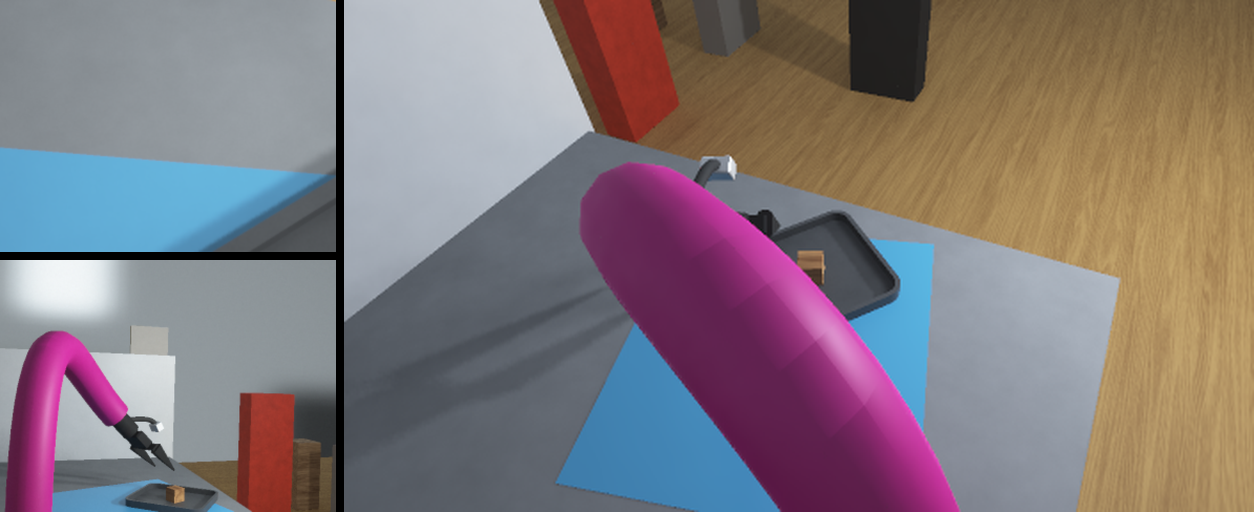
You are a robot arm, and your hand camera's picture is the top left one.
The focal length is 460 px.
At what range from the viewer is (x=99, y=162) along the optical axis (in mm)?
190

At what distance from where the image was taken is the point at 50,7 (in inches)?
9.19

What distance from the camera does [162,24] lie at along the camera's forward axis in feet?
0.74

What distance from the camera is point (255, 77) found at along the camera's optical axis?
0.682 feet

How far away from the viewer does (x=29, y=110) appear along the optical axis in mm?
205

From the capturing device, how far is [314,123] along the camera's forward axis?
195 mm

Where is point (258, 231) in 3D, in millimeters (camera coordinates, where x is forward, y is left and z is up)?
(154, -31, -36)

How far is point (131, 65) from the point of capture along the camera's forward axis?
21.4cm

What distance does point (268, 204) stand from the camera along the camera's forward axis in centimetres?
17.7

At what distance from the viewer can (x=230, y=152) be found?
0.19 m
